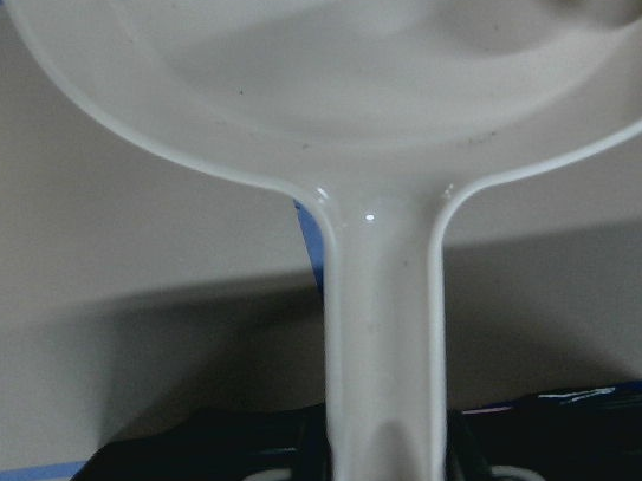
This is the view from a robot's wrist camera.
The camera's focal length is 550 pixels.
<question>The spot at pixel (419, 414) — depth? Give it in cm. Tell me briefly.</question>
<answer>Looks like 13.0 cm.</answer>
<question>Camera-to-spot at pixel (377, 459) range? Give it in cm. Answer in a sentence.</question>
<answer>It's about 13.0 cm away.</answer>
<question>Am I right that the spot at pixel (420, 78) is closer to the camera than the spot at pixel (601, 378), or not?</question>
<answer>yes</answer>
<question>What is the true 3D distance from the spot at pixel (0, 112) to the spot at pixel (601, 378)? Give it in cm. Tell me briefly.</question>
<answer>Approximately 29.6 cm.</answer>
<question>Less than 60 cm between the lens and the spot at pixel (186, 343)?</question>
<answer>yes</answer>
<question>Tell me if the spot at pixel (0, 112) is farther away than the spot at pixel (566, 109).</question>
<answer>yes</answer>
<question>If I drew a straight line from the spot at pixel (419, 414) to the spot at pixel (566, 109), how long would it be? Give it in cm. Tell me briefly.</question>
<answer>Close to 11.4 cm.</answer>
